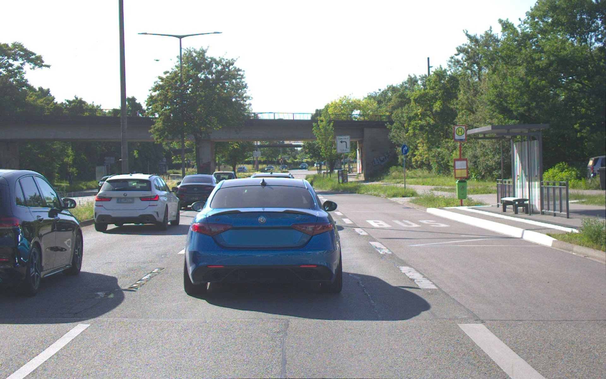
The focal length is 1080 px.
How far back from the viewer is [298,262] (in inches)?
462

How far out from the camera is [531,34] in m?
63.2

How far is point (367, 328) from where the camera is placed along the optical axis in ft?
34.9

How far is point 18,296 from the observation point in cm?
1199

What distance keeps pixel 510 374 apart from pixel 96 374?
3.17 metres

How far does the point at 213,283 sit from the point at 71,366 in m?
3.46

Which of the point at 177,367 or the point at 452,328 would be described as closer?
the point at 177,367

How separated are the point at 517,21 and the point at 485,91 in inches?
374

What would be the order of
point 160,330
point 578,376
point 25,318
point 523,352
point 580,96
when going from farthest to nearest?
point 580,96, point 25,318, point 160,330, point 523,352, point 578,376

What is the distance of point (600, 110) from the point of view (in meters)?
64.2

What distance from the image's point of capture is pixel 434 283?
14599 mm

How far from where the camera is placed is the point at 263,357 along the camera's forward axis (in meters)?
8.96

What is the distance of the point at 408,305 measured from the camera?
40.6 feet

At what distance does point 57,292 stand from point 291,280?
3.52 metres

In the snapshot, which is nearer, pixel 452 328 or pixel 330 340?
pixel 330 340

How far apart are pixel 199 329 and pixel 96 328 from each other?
1.01 meters

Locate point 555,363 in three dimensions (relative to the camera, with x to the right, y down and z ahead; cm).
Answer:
(207, 144, 881)

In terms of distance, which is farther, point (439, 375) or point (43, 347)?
point (43, 347)

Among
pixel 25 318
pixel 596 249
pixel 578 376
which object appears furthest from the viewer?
pixel 596 249

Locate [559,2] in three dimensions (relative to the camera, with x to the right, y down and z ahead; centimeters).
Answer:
(1461, -1028, 6113)

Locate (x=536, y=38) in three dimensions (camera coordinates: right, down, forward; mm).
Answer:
(13709, -8543, 63065)

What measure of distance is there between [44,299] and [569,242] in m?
12.1

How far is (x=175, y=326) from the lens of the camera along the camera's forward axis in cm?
1070
